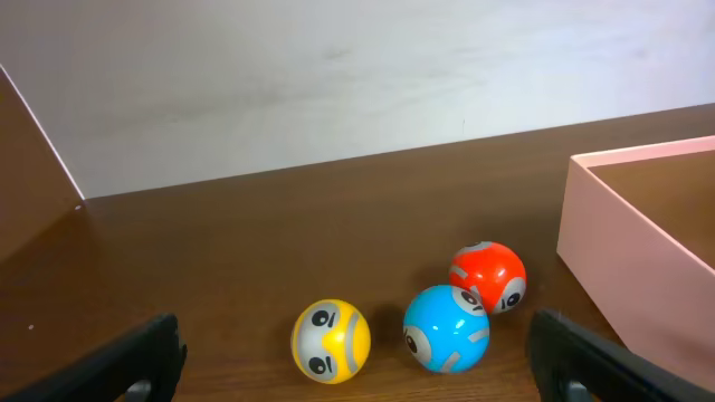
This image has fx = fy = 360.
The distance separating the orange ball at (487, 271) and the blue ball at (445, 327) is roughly 6.4cm.
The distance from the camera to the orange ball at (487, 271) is 27.2cm.
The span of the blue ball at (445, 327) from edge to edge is 5.6cm.
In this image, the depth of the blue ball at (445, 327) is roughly 23.3cm.
